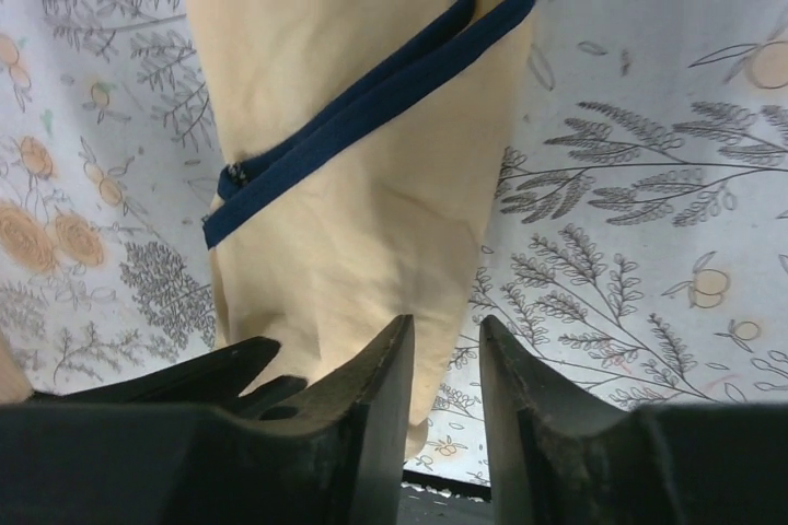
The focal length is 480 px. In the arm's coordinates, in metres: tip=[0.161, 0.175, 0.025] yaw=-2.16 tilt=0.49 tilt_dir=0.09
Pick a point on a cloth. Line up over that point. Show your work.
Cloth: at (345, 234)
Where the gripper would land: (457, 305)
Error right in the image ≈ -0.033 m
Error up in the image ≈ 0.027 m
Image right, in the arm's axes = (cos(yaw), sin(yaw)) = (cos(-2.16), sin(-2.16)) = (-0.556, -0.831)
Image up, in the arm's axes = (-sin(yaw), cos(yaw)) = (0.831, -0.556)
Move = error right × image right + error up × image up = -0.033 × (-0.556, -0.831) + 0.027 × (0.831, -0.556) = (0.041, 0.012) m
New position = tip + move = (0.161, 0.175) + (0.041, 0.012) = (0.202, 0.187) m
Length of the move = √(0.041² + 0.012²) = 0.043 m
Lined up before the move (within 0.02 m)? 0.043 ≥ 0.02, so no
